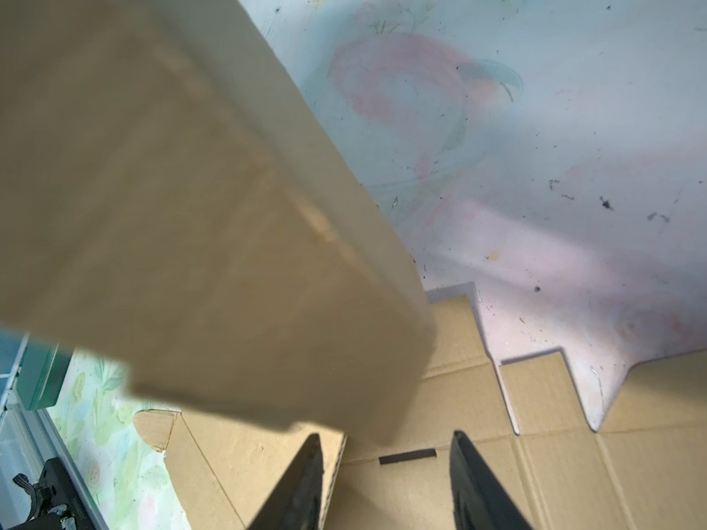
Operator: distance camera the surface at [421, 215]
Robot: Roughly 22.3 cm from the viewpoint.
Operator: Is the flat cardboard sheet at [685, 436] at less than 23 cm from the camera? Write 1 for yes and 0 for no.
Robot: 1
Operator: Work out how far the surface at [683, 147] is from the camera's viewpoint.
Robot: That's 14.9 cm.
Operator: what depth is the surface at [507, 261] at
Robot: I'd estimate 18.5 cm.
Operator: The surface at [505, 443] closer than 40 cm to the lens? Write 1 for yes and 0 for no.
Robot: 1
